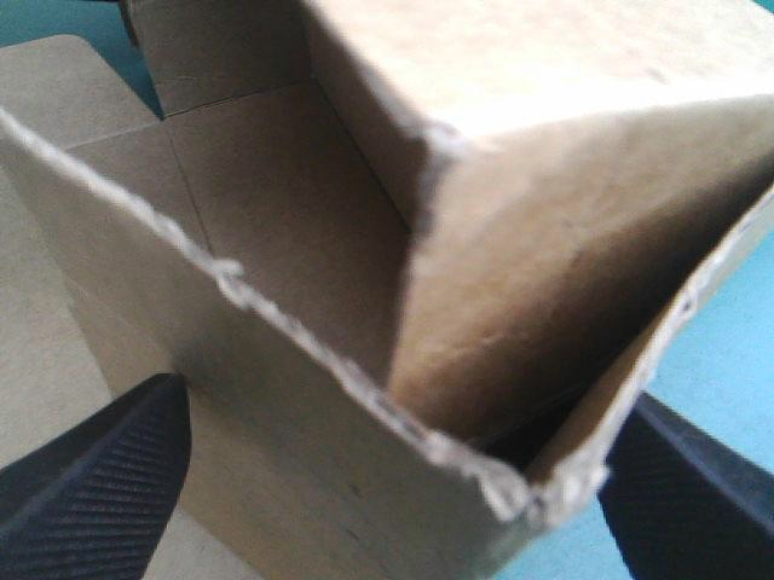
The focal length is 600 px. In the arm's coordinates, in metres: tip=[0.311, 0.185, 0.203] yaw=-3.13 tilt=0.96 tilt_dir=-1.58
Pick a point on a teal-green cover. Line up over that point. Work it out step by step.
Teal-green cover: pixel (726, 337)
Going straight down, the gripper lands at: (372, 536)
Gap right in the picture ≈ 0.162 m
Gap up in the picture ≈ 0.089 m
Picture right, in the arm's axes = (cos(yaw), sin(yaw)) = (cos(-3.13), sin(-3.13)) = (-1.000, -0.012)
Picture up, in the arm's axes = (-sin(yaw), cos(yaw)) = (0.012, -1.000)
Move = gap right · picture right + gap up · picture up = 0.162 · (-1.000, -0.012) + 0.089 · (0.012, -1.000) = (-0.161, -0.091) m
Target = tip + move = (0.311, 0.185) + (-0.161, -0.091) = (0.150, 0.094) m
Distance to move = √((-0.161)² + (-0.091)²) = 0.185 m
Lined up already (within 0.02 m)? 0.185 ≥ 0.02, so no
